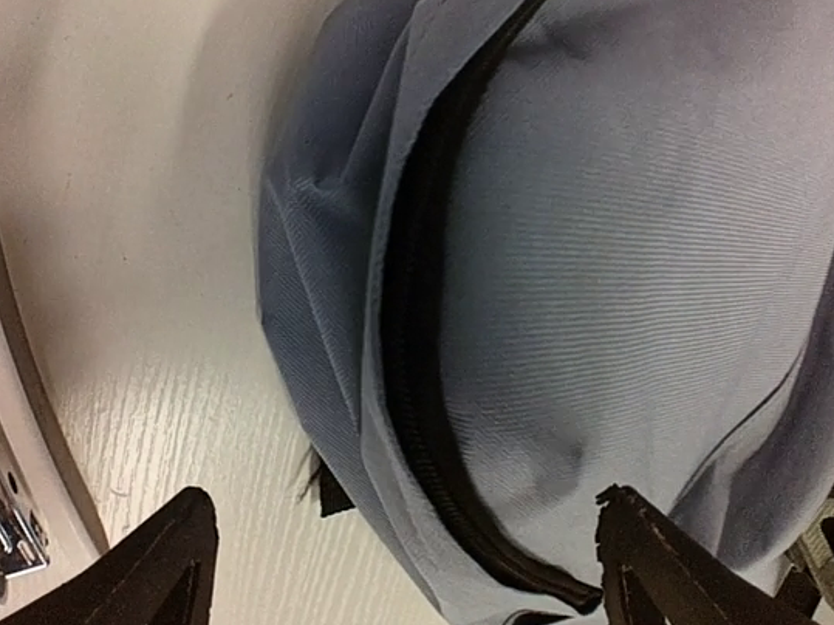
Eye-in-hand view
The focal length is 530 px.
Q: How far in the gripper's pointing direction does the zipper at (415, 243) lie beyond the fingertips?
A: 38 millimeters along the approach axis.
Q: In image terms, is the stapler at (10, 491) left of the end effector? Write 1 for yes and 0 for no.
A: 1
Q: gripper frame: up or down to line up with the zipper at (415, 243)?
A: Shift up.
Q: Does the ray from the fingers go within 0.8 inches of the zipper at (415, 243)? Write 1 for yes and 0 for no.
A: 0
